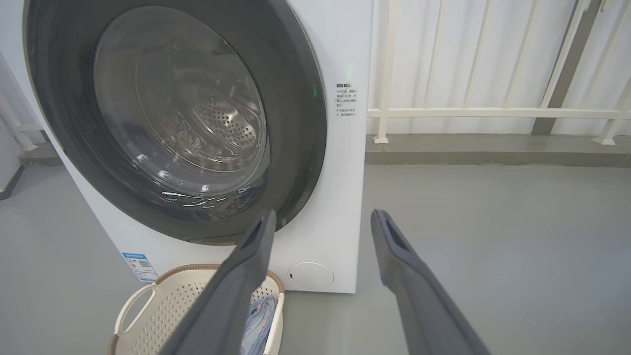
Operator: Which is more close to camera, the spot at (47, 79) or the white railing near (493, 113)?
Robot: the spot at (47, 79)
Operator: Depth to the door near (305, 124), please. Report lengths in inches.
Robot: 12.7 in
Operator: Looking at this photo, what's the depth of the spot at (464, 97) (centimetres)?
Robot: 111.4 cm
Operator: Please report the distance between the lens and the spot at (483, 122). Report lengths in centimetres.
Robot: 120.7 cm
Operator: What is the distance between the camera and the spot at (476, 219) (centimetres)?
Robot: 79.6 cm
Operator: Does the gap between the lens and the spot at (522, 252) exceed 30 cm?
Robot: yep
